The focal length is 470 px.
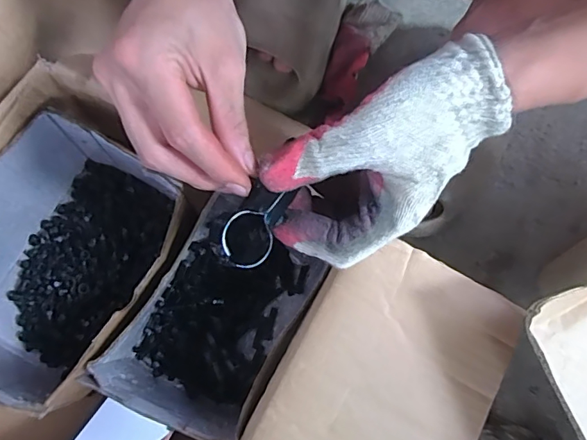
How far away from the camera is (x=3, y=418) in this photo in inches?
17.43

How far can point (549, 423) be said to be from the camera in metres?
0.428

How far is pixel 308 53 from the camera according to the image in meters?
0.481

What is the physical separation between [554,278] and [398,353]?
0.203 m

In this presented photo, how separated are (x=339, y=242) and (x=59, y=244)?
12.22 inches

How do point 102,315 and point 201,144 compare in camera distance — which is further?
point 102,315

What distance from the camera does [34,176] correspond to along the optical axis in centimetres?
42.3

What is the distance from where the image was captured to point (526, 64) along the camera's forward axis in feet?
0.773

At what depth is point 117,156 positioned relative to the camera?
429 mm

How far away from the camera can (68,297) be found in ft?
1.429

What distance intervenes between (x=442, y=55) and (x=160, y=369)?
0.346 m

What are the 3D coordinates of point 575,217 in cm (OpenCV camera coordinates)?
(29.0, -0.2, 49.2)

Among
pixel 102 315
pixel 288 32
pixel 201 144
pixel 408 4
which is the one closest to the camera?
pixel 201 144

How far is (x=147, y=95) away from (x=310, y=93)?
0.292 meters

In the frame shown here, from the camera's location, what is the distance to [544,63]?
0.766 feet

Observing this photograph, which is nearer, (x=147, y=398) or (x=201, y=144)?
(x=201, y=144)

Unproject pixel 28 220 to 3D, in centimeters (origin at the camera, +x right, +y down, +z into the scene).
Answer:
(-25.1, 0.1, 44.7)

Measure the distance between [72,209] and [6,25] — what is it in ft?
0.558

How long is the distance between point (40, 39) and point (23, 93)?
0.095m

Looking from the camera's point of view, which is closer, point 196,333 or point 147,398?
point 147,398

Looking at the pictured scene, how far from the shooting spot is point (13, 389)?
1.156ft

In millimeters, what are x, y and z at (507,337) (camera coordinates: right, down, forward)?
(151, 84, 333)

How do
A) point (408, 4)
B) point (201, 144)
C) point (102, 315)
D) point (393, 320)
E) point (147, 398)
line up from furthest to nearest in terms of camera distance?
point (408, 4)
point (102, 315)
point (147, 398)
point (393, 320)
point (201, 144)
